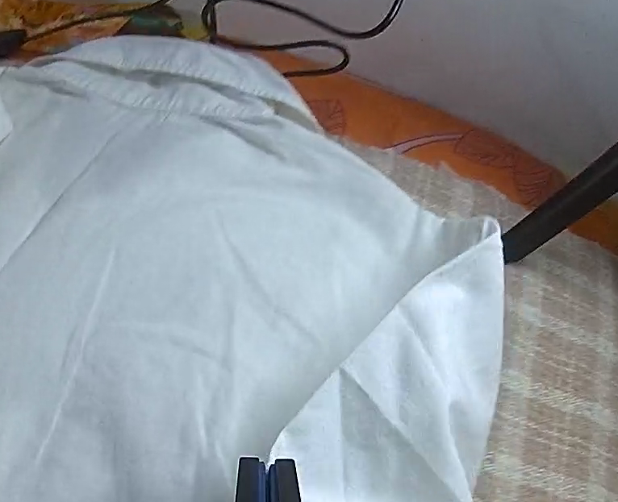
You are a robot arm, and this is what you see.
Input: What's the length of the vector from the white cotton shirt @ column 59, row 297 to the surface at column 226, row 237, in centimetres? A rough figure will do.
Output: Roughly 7 centimetres.
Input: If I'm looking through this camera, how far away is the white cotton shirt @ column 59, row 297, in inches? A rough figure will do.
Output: Roughly 6 inches.
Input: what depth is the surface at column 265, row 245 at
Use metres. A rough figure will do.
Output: Roughly 0.19 metres.
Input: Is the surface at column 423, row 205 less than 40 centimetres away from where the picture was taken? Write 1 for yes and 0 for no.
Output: 1
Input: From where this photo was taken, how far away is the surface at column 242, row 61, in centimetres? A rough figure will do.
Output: Roughly 24 centimetres.
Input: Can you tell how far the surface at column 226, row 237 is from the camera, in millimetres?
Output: Roughly 188 millimetres.
